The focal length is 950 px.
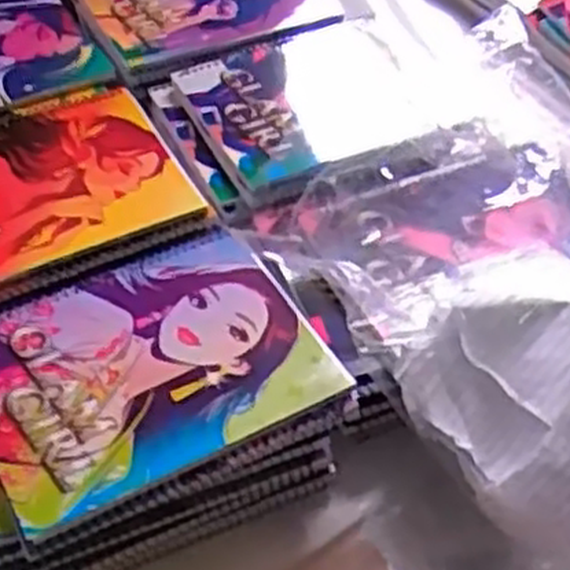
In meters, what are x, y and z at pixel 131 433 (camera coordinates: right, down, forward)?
(-0.085, 0.081, 0.530)

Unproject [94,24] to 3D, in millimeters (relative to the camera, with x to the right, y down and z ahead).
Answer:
(-159, -218, 775)

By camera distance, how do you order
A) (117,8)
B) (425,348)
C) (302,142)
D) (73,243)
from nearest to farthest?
(425,348) < (73,243) < (302,142) < (117,8)

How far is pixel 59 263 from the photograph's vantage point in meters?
0.60

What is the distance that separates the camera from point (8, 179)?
0.65 metres

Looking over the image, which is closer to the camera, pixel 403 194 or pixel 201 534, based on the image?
pixel 201 534

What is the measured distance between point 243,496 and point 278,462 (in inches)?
1.09

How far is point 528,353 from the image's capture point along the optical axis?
0.52 m

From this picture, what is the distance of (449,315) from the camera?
52.9cm

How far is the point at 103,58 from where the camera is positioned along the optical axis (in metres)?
0.75

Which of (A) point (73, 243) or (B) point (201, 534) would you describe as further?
(A) point (73, 243)

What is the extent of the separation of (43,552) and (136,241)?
213 mm

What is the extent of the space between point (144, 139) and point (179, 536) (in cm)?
28.6

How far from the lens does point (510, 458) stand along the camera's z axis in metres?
0.51

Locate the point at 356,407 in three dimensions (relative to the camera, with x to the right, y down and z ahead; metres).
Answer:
(0.041, 0.070, 0.562)

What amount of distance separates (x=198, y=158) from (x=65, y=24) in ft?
0.60

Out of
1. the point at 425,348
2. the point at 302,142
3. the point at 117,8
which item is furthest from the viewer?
the point at 117,8

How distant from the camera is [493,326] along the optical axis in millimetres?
524

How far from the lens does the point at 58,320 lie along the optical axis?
576mm

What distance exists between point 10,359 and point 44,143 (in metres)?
0.18

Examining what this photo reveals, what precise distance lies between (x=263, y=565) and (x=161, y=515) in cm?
6.5

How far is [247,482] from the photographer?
0.54m
